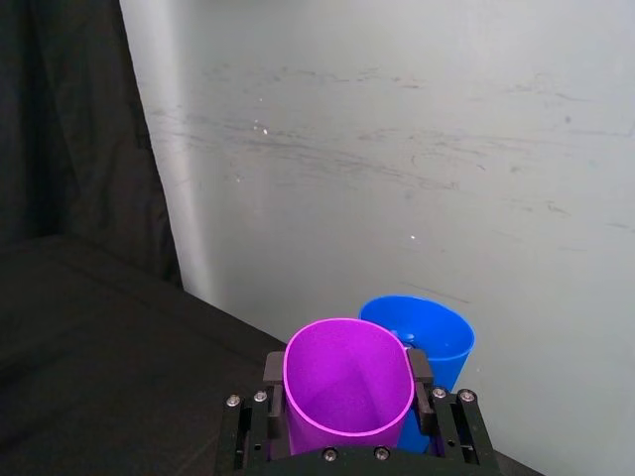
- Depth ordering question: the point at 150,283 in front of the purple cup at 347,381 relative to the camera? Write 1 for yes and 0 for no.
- 0
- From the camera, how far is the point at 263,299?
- 37.2 inches
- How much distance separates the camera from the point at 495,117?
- 20.2 inches
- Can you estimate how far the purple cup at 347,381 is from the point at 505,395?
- 23.7 inches
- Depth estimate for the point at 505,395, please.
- 25.7 inches
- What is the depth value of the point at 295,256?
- 32.3 inches
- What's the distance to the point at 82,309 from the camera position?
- 20.5 inches
